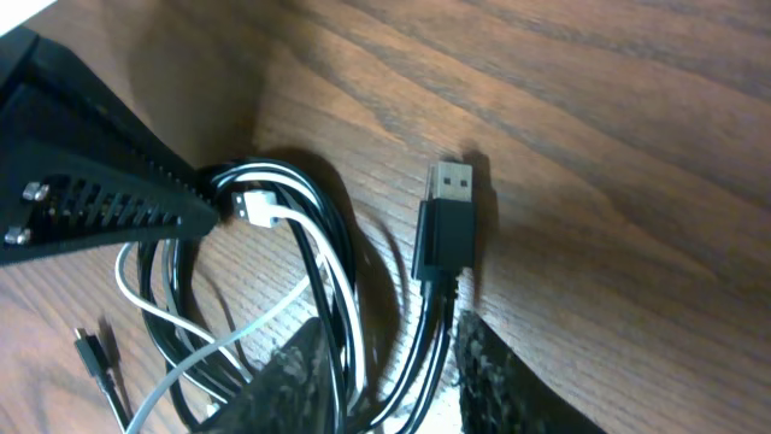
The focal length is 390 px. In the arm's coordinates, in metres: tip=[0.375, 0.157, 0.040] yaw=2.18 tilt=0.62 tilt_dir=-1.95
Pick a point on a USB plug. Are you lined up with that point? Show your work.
USB plug: pixel (448, 218)
Spot straight below the gripper: (425, 327)
Error right in the image ≈ 0.010 m
Error up in the image ≈ 0.037 m
Image right, in the arm's axes = (cos(yaw), sin(yaw)) = (cos(2.18), sin(2.18)) = (-0.572, 0.820)
Image up, in the arm's axes = (-sin(yaw), cos(yaw)) = (-0.820, -0.572)
Move = error right × image right + error up × image up = 0.010 × (-0.572, 0.820) + 0.037 × (-0.820, -0.572) = (-0.036, -0.013) m
New position = tip + move = (0.375, 0.157) + (-0.036, -0.013) = (0.339, 0.144) m
Length of the move = √((-0.036)² + (-0.013)²) = 0.038 m
Lined up (within 0.02 m)? 0.038 ≥ 0.02, so no
